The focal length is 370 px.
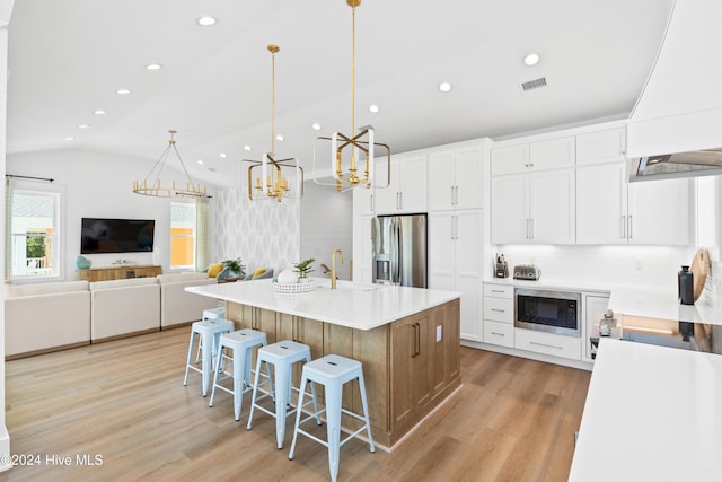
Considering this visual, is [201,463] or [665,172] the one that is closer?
[665,172]

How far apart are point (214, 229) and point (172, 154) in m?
2.38

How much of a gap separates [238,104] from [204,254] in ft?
16.9

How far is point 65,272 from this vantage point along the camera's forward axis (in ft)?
23.2

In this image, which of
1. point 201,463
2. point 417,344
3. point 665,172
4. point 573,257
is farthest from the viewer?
point 573,257

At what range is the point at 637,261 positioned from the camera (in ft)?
12.8

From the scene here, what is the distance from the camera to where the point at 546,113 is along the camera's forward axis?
13.7 ft

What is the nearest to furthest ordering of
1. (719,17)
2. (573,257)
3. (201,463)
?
(719,17) < (201,463) < (573,257)

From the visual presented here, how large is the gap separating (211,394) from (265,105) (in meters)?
3.66

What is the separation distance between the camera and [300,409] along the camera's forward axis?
2311 mm

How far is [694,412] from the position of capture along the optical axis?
944 millimetres

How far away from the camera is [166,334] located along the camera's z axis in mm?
5133

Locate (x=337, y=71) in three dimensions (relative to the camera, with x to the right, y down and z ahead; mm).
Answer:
(-251, -1839, 3988)

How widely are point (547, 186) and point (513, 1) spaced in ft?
6.74

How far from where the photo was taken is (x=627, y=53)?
3.12 m

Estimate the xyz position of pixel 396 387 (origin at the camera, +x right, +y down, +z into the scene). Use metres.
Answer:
(0.24, 1.00, 2.50)

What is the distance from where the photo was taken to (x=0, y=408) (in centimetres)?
221

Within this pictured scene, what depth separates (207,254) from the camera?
9.16 m

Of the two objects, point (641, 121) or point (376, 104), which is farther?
point (376, 104)

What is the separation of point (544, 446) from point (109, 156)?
8884 mm

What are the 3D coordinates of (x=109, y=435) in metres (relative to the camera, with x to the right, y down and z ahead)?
(-1.75, 1.35, 2.56)

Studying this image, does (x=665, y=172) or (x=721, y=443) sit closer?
(x=721, y=443)

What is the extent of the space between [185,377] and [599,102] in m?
5.00
